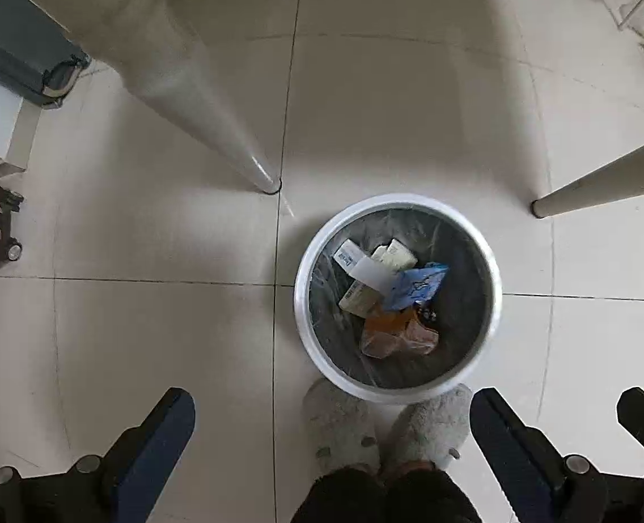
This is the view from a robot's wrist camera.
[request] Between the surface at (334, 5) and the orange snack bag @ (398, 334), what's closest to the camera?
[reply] the orange snack bag @ (398, 334)
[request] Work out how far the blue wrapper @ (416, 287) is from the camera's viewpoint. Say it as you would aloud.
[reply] fifty-one centimetres
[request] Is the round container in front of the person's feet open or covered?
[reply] Open at the top
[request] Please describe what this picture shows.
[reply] A downward view shows a round, white-rimmed bin holding a few discarded wrappers on a light tiled floor, with a person's feet in fuzzy grey slippers beside it and dark gripper fingers at the lower edges.
